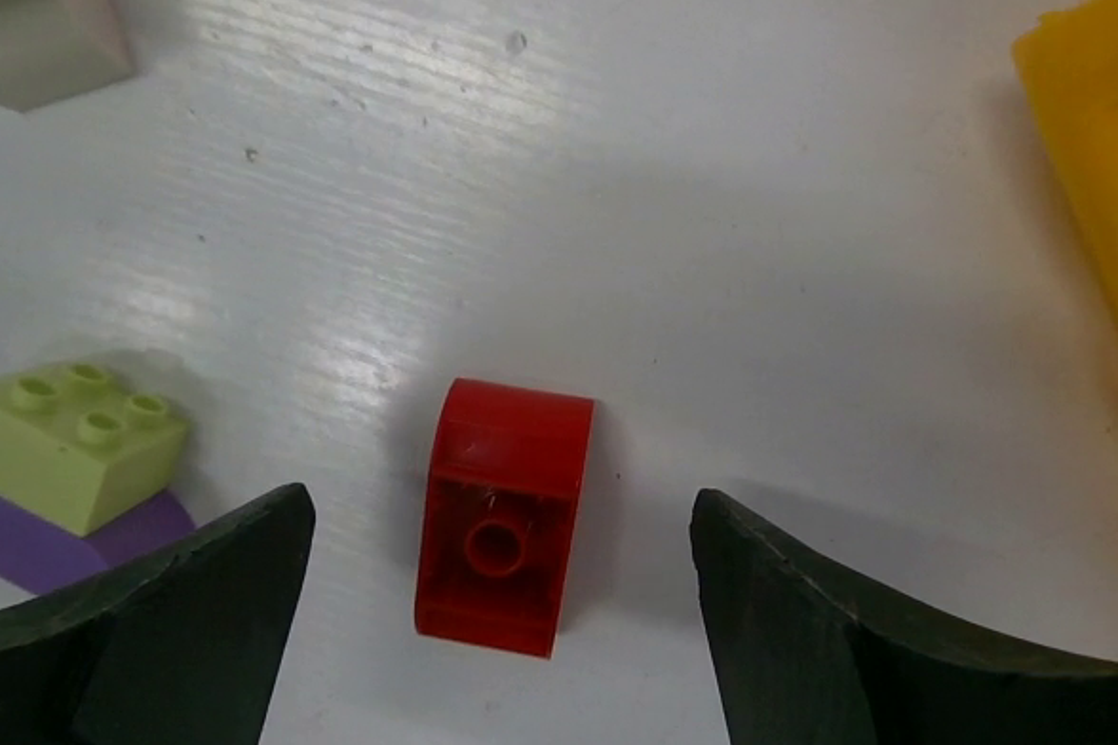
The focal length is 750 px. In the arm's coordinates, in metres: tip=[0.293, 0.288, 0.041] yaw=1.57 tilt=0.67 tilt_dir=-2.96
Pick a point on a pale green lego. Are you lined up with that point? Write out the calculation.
Pale green lego: pixel (77, 447)
Where the gripper would land, going straight down: (501, 501)
Gap right in the picture ≈ -0.088 m
Gap up in the picture ≈ 0.011 m
Picture right, in the arm's axes = (cos(yaw), sin(yaw)) = (cos(1.57), sin(1.57)) = (0.001, 1.000)
Picture up, in the arm's axes = (-sin(yaw), cos(yaw)) = (-1.000, 0.001)
Move = gap right * picture right + gap up * picture up = -0.088 * (0.001, 1.000) + 0.011 * (-1.000, 0.001) = (-0.011, -0.088) m
Goal = tip + move = (0.293, 0.288) + (-0.011, -0.088) = (0.282, 0.200) m
Length of the move = sqrt((-0.011)^2 + (-0.088)^2) = 0.089 m
Lined up (within 0.02 m)? 0.089 >= 0.02, so no
